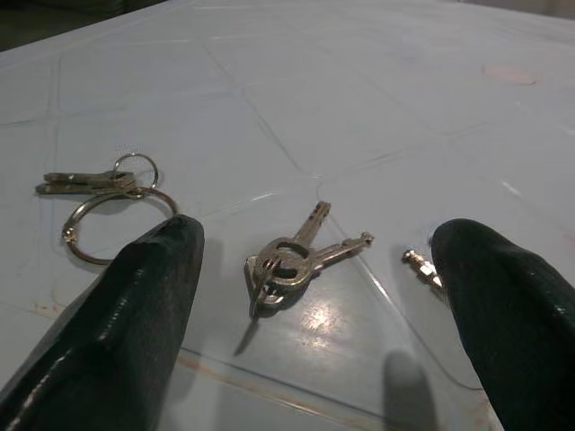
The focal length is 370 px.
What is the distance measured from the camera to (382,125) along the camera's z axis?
0.22 m

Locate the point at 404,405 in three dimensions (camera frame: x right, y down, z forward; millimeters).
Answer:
(32, 54, 100)

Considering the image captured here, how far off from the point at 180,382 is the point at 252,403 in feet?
0.07

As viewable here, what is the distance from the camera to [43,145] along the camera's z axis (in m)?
0.17

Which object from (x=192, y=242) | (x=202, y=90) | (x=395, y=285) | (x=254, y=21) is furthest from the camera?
(x=254, y=21)

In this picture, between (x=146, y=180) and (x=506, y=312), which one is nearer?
(x=506, y=312)

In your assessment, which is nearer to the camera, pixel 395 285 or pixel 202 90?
pixel 395 285

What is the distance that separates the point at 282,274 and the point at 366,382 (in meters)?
0.04

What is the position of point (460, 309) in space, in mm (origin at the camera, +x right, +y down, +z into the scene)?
(40, 23, 86)

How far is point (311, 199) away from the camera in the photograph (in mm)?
161

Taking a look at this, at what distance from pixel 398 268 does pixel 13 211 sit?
0.482 feet

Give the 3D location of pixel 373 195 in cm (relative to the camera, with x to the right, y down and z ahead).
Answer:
(3.9, -0.7, 16.9)

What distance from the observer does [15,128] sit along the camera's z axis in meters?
0.18

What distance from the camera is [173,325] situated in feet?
0.26

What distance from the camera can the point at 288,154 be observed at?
0.19 metres

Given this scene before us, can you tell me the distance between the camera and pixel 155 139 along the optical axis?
18.4cm

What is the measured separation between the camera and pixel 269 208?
15.3 centimetres

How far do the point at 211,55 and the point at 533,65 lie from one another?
318 mm

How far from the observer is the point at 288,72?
0.906 feet

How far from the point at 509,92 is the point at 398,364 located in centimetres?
27.7

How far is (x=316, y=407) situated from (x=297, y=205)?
8.2cm

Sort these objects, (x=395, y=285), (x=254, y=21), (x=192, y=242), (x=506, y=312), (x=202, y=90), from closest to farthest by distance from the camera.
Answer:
1. (x=506, y=312)
2. (x=192, y=242)
3. (x=395, y=285)
4. (x=202, y=90)
5. (x=254, y=21)
